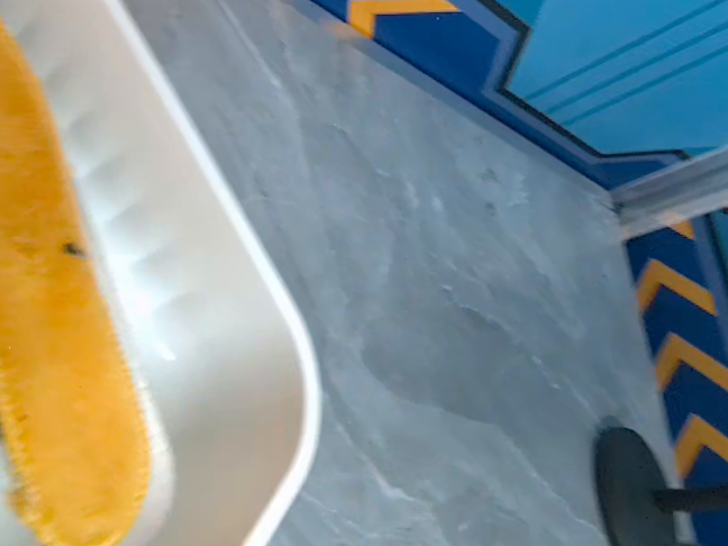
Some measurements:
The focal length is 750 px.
[request] whats closer to the camera the surface at (25, 230) or the black stand located at (634, 506)
Reply in plain English.
[reply] That's the surface at (25, 230).
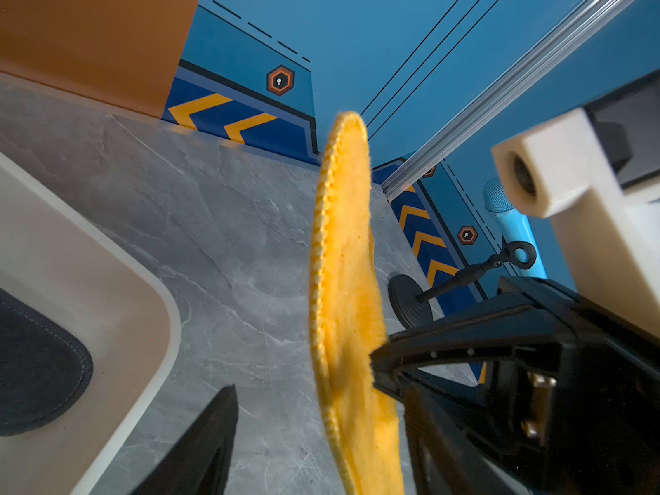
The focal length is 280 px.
[request] whats closer to the camera the blue microphone located at (515, 227) or the storage box located at (64, 256)
Reply in plain English.
[reply] That's the storage box.
